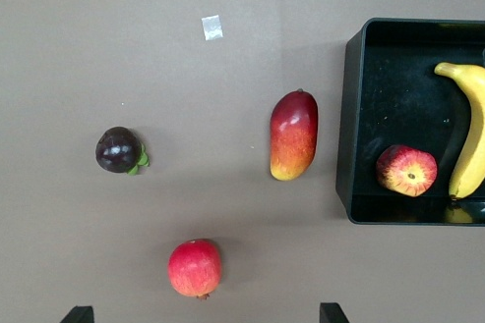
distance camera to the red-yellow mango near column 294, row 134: 19.2 inches
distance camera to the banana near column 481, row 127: 20.0 inches
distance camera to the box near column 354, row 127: 17.6 inches
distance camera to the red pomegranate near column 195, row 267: 20.1 inches
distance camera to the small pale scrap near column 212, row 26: 20.2 inches
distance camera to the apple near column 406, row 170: 19.0 inches
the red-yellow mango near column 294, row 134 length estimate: 4.5 inches
